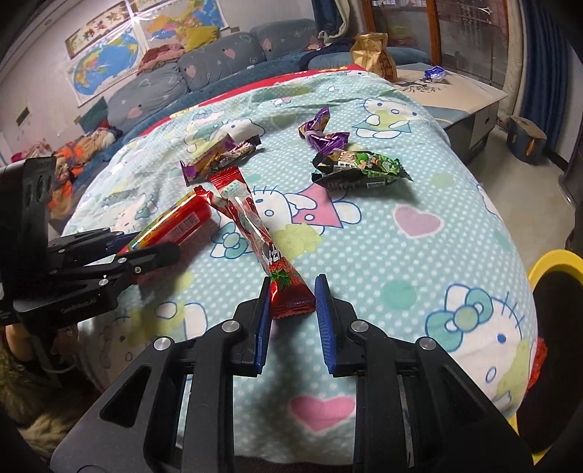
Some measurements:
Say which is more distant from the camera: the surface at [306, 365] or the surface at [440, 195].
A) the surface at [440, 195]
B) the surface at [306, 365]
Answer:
A
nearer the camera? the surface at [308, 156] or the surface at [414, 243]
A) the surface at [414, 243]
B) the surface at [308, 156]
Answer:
A
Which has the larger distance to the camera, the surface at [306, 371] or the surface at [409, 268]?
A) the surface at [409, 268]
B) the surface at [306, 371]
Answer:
A
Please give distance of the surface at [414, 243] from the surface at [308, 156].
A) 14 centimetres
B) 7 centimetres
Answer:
A
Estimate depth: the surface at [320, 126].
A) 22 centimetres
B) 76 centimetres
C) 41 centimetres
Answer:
A
